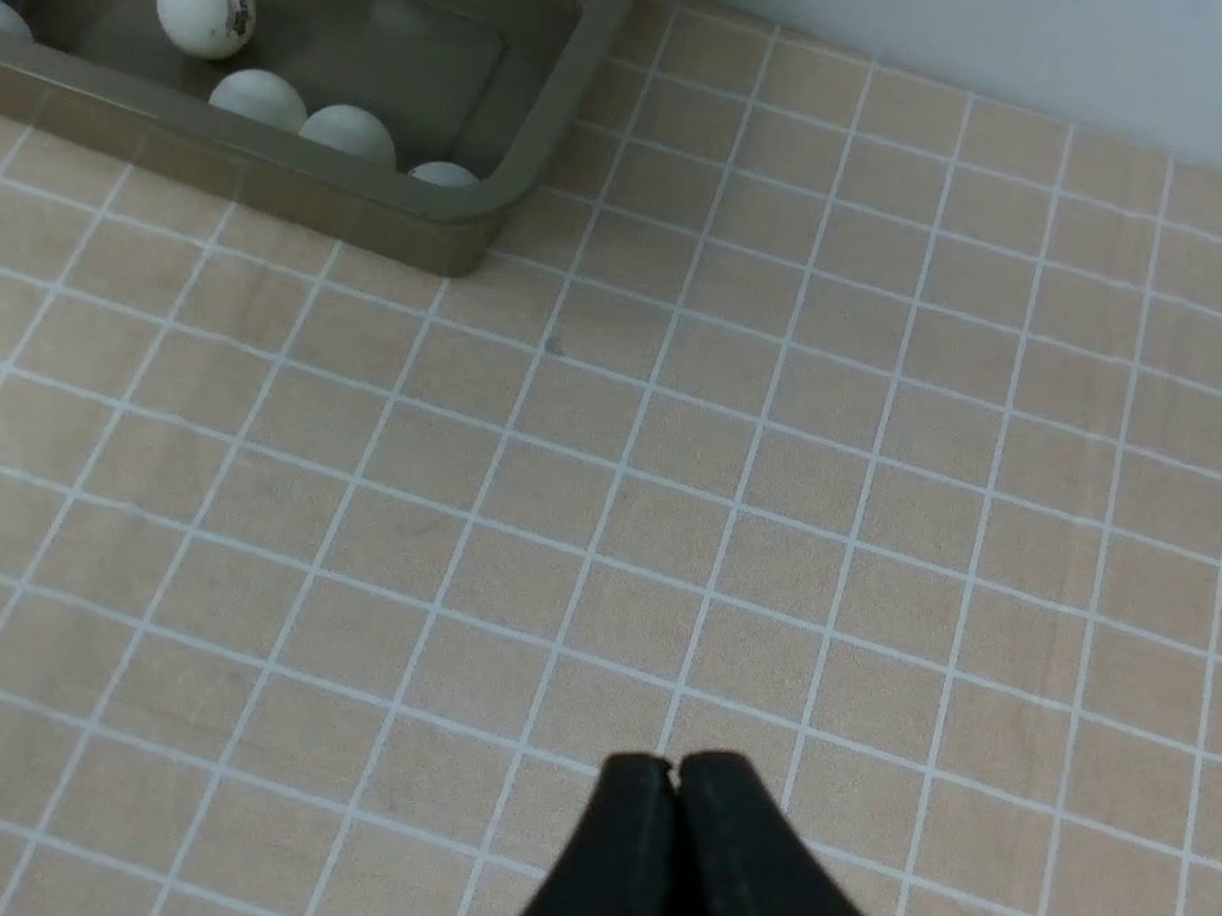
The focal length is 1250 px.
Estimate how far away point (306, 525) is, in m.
0.478
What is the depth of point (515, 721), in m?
0.455
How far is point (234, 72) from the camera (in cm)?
55.9
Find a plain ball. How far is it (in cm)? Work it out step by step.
Position in the image: (345, 126)
Opposite edges: (310, 115), (393, 145)
Size in pixels = sqrt((393 - 310)^2 + (145 - 115)^2) = 88 px
Real size: about 3.4 cm
Distance from the camera = focal length * real size / size in pixels = 1250 * 3.4 / 88 = 48.3 cm
